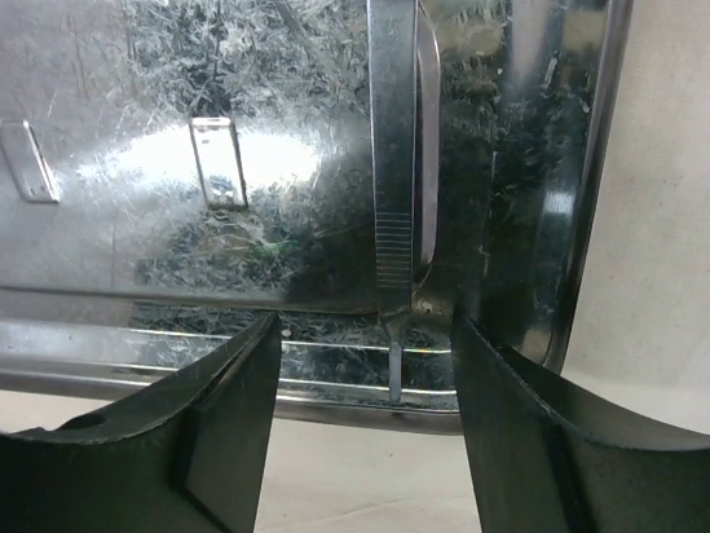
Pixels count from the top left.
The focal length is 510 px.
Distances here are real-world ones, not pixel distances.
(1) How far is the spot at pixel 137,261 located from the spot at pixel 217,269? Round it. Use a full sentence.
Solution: The segment joining the spot at pixel 137,261 and the spot at pixel 217,269 has a length of 3 centimetres.
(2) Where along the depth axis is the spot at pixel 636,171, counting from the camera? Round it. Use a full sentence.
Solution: From the viewpoint of this photo, the spot at pixel 636,171 is 12 centimetres away.
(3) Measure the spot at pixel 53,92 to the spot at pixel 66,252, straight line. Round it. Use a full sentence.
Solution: From the spot at pixel 53,92 to the spot at pixel 66,252 it is 5 centimetres.
